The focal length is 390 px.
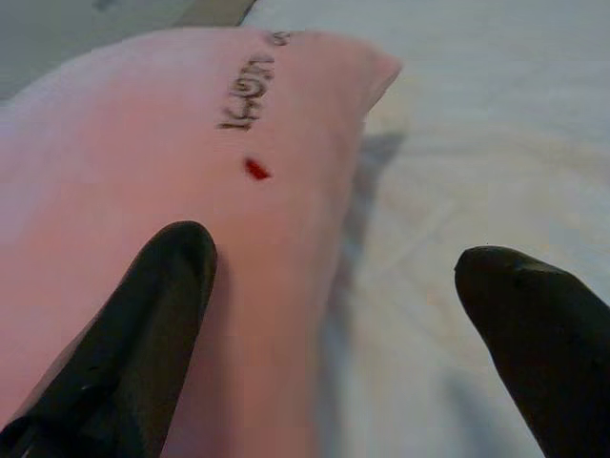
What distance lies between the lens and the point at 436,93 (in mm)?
333

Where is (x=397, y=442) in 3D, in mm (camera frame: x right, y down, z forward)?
(39, 92, 163)

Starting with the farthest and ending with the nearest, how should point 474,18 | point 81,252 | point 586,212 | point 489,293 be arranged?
point 474,18 > point 586,212 > point 81,252 > point 489,293

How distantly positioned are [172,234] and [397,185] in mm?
203

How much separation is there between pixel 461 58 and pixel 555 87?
0.09m

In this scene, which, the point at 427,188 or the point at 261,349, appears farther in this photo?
the point at 427,188

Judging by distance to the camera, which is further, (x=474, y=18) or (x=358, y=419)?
(x=474, y=18)

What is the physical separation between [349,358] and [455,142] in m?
0.18

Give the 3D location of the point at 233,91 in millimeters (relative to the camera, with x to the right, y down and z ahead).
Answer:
(-32, -59, 168)

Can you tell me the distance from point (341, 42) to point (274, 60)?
63mm

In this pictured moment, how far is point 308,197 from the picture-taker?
0.493 ft

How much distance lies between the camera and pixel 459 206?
0.24 meters

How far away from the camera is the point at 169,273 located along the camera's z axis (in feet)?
0.25

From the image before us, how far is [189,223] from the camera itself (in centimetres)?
9.8

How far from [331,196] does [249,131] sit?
4.4cm

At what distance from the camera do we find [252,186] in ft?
0.45

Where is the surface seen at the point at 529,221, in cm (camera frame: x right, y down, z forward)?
(13.1, -0.2, 22.5)

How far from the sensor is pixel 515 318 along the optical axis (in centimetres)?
8.1

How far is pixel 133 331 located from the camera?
0.06m

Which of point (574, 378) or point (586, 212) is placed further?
point (586, 212)

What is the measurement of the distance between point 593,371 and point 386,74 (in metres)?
0.23

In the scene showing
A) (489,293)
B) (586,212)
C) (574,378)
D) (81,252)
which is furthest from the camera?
(586,212)

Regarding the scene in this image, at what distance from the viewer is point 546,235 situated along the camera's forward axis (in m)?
0.22
